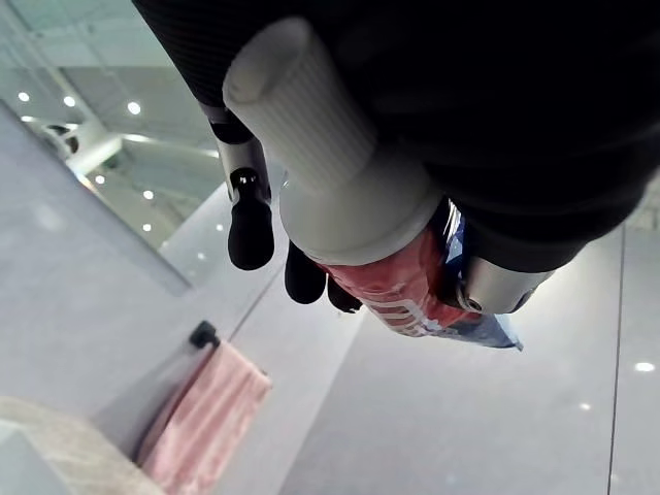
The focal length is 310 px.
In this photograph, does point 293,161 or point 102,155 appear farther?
point 102,155

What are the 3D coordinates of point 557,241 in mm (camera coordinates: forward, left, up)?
(65, -45, 3)

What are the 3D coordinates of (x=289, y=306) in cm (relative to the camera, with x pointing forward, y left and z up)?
(105.5, 17.0, -16.6)

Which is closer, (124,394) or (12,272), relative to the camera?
(12,272)

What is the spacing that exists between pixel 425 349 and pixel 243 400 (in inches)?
41.18

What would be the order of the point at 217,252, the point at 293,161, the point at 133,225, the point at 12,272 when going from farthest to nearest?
the point at 217,252
the point at 133,225
the point at 12,272
the point at 293,161

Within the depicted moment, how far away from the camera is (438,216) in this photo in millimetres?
79

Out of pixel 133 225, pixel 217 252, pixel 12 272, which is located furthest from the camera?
pixel 217 252

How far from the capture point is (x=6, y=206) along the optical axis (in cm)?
40.1

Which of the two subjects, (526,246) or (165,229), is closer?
(526,246)

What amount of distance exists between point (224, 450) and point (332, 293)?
2.835ft

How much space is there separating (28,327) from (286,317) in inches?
26.64

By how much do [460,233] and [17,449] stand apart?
524 mm

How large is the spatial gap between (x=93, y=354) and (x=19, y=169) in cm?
30.3

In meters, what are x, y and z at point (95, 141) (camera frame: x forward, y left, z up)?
(0.470, 0.369, 0.176)

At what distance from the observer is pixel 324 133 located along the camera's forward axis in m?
0.06

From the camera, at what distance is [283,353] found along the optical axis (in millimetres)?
1104

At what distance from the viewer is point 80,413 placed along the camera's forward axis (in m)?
0.53

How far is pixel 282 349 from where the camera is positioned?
1.09 m

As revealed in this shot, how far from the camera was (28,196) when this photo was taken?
41.8 centimetres

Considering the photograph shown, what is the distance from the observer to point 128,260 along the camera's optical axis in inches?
21.83

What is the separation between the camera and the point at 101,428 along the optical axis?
0.57 meters

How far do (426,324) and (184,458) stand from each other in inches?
30.13
